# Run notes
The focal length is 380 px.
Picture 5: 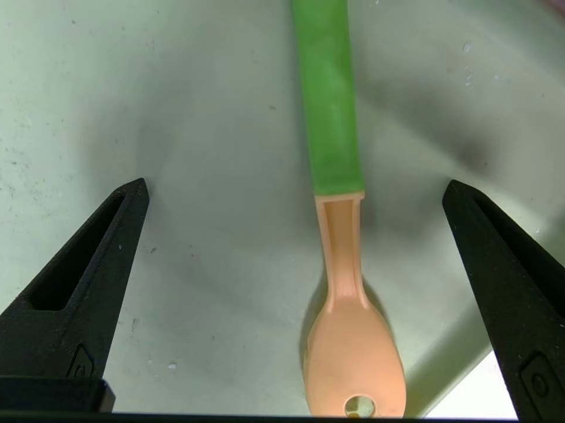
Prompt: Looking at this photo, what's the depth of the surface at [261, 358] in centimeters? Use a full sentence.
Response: From the lens, the surface at [261, 358] is about 14.4 cm away.

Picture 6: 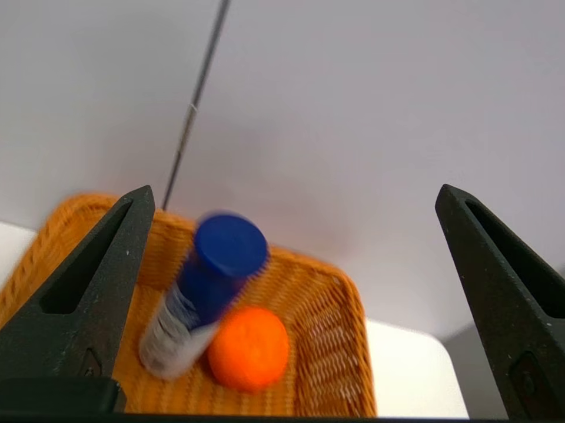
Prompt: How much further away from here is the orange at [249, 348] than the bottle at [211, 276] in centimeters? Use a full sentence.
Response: The front-to-back separation from the bottle at [211, 276] back to the orange at [249, 348] is 8.8 cm.

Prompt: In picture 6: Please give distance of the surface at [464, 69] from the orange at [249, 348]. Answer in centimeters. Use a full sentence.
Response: The distance of the surface at [464, 69] from the orange at [249, 348] is about 26.2 cm.

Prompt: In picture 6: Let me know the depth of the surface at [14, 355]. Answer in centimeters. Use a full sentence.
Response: The camera is separated from the surface at [14, 355] by 6.0 cm.

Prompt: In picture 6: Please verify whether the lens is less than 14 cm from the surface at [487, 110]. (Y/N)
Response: N

